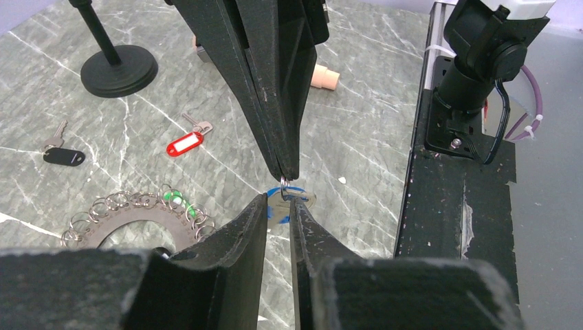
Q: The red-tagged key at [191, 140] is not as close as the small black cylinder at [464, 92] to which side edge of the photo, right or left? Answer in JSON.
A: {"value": "right"}
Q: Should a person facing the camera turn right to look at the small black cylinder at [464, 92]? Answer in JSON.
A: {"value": "no"}
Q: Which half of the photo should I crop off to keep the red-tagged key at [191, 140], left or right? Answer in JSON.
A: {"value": "right"}
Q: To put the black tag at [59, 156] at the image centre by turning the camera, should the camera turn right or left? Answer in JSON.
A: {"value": "left"}
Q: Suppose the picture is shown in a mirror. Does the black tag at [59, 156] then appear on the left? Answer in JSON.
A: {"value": "no"}
